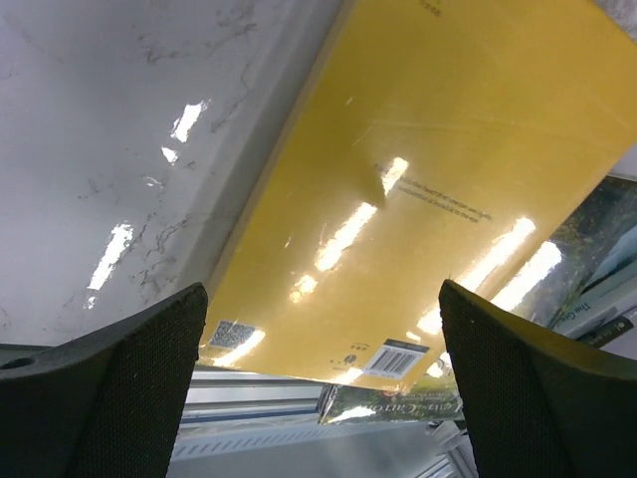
How far apart sideways are the gripper tips and the white barcode label @ (394, 358), and in what direction?
right by 4.4 centimeters

How far should the end effector advance along its axis to be level with the white barcode label @ (394, 358)?
1.3 centimeters

